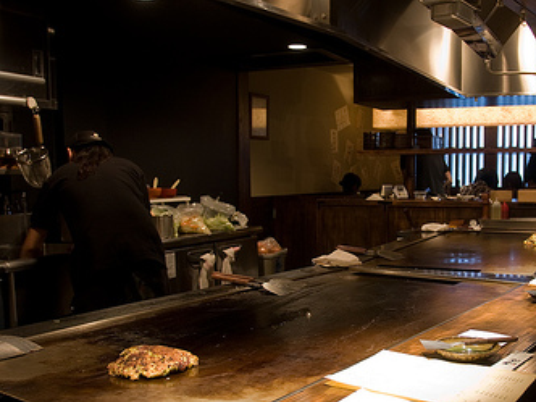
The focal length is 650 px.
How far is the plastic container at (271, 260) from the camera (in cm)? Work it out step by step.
Edge pixels: (258, 262), (285, 262)
Actual size ≈ 26.1 cm
Size in the image = 285 - 258 = 27 px
Depth = focal length · actual size / size in the image = 650 · 26.1 / 27 = 628.3 cm
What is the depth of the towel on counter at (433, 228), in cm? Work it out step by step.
Edge pixels: (420, 227), (450, 227)
Actual size ≈ 25.1 cm
Size in the image = 450 - 420 = 30 px
Depth = focal length · actual size / size in the image = 650 · 25.1 / 30 = 543.8 cm
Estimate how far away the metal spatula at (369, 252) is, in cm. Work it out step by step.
Edge pixels: (337, 246), (403, 257)
Actual size ≈ 37.7 cm
Size in the image = √((403 - 337)² + (257 - 246)²) = 67 px
Depth = focal length · actual size / size in the image = 650 · 37.7 / 67 = 365.7 cm
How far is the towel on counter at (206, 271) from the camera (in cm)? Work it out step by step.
Edge pixels: (208, 252), (204, 289)
Actual size ≈ 23.1 cm
Size in the image = √((208 - 204)² + (289 - 252)²) = 37 px
Depth = focal length · actual size / size in the image = 650 · 23.1 / 37 = 405.8 cm
